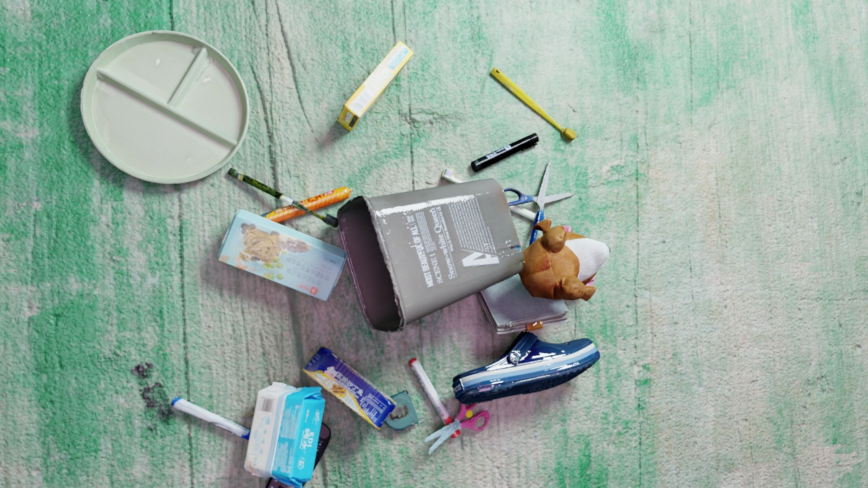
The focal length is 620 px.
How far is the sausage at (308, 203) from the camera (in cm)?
96.6
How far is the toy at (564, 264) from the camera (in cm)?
99.2
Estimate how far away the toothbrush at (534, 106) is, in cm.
108.6
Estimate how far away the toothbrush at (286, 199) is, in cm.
94.4
